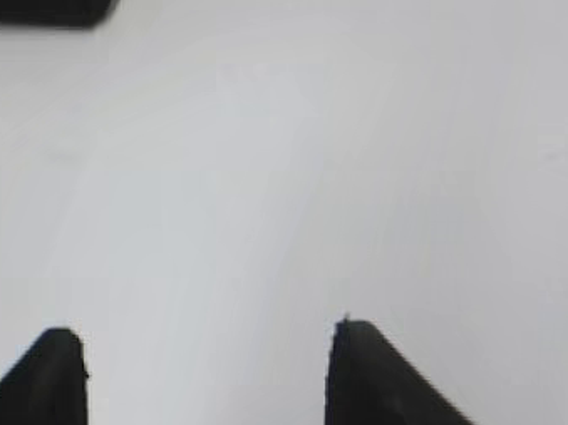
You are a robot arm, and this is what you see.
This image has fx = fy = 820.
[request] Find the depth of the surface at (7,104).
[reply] Around 37 cm.
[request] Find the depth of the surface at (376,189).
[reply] Around 37 cm.
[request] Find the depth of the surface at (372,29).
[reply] Around 40 cm.
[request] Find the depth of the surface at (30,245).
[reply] Around 34 cm.
